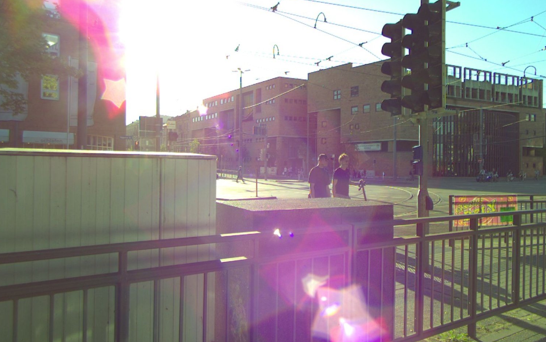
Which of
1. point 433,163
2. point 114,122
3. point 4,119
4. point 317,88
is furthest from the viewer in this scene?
point 317,88

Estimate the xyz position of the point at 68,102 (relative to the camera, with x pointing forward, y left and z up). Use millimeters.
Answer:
(20602, 12245, 3917)

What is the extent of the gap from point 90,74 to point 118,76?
212 inches

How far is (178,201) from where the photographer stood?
15.0 m

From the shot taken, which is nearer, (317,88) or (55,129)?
(55,129)

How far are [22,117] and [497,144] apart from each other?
75.6 meters

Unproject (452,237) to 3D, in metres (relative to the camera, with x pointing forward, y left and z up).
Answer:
(8.15, -3.84, -1.37)

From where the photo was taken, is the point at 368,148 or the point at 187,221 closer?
the point at 187,221

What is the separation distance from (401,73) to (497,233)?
4.58 m

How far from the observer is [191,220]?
33.3 ft

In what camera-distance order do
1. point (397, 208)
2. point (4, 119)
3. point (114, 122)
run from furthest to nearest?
point (114, 122), point (4, 119), point (397, 208)

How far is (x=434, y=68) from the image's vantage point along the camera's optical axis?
4671 millimetres

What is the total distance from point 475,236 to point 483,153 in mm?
69771

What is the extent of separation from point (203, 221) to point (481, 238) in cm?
660

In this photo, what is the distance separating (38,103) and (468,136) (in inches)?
2667

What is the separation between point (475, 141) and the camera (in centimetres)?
6114

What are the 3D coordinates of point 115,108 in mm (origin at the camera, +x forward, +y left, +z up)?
(26336, 11979, 4516)

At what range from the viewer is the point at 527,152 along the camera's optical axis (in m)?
82.8

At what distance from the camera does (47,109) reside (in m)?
23.9

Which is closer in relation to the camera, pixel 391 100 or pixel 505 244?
pixel 391 100

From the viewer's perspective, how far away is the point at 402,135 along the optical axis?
210 feet

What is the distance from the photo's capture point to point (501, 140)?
71419mm

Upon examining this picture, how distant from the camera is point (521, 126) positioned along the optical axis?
78.9 meters
